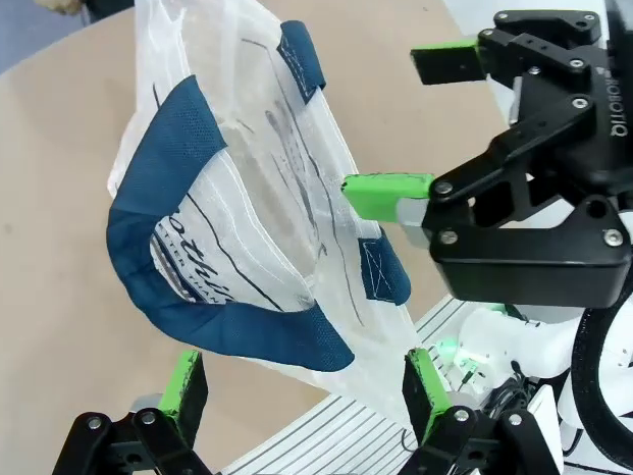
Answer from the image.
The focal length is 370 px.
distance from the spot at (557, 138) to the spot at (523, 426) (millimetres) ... 87
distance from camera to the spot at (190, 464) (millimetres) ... 73
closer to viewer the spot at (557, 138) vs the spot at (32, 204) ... spot at (557, 138)
